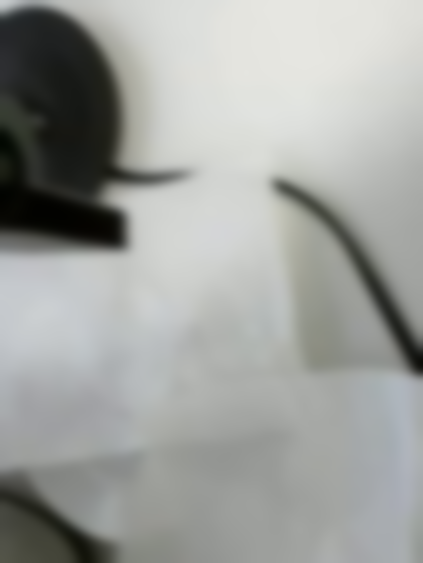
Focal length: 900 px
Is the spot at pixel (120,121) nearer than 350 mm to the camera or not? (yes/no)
No.
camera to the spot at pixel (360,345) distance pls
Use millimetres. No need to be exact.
477 mm.
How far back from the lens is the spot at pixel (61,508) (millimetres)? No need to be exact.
600 mm.
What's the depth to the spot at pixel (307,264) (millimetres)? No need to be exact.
492 mm.
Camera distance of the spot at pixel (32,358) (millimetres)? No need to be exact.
599 mm.
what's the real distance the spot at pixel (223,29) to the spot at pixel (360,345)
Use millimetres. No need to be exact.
194 mm.
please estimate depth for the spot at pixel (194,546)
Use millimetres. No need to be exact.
538 mm.
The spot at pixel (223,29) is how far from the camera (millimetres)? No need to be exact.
514 mm.
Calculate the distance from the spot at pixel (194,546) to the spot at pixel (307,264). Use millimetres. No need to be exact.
187 mm.
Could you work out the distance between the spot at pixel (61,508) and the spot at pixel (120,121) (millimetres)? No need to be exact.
260 mm.
